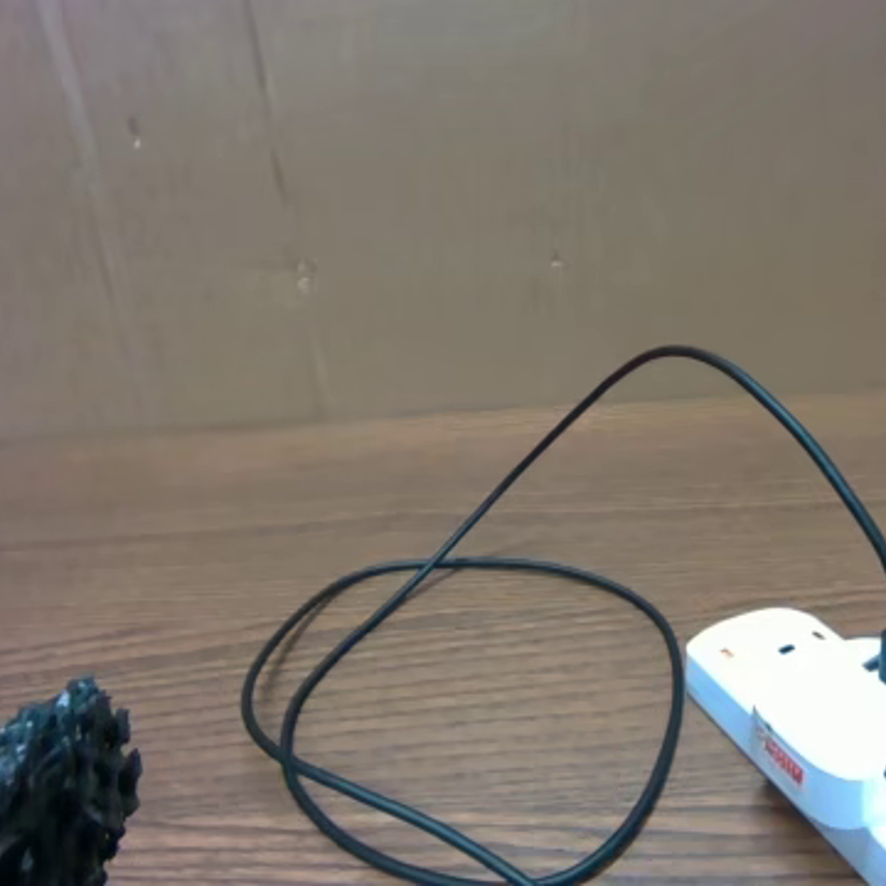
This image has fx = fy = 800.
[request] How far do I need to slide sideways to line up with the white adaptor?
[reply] right by 87 mm
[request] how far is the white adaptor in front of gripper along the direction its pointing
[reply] 138 mm
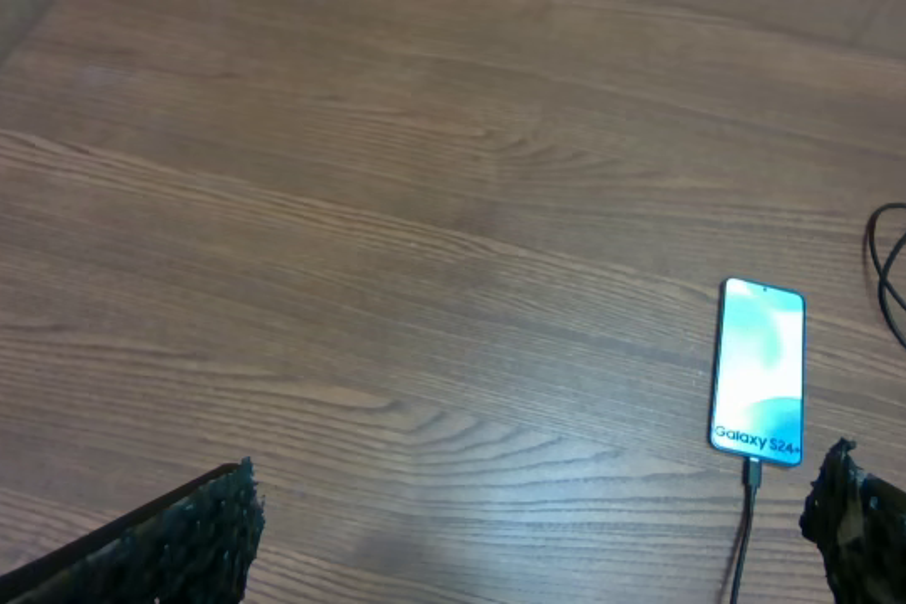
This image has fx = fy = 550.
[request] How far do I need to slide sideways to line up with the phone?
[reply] right by 204 mm
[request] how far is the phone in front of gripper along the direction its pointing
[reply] 320 mm
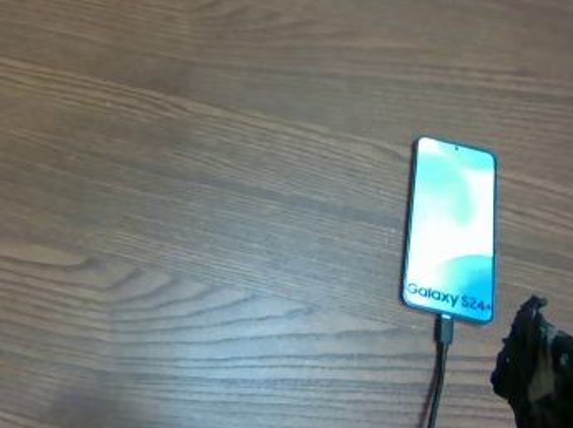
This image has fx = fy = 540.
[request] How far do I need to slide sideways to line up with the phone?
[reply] right by 203 mm
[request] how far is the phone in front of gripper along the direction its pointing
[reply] 317 mm
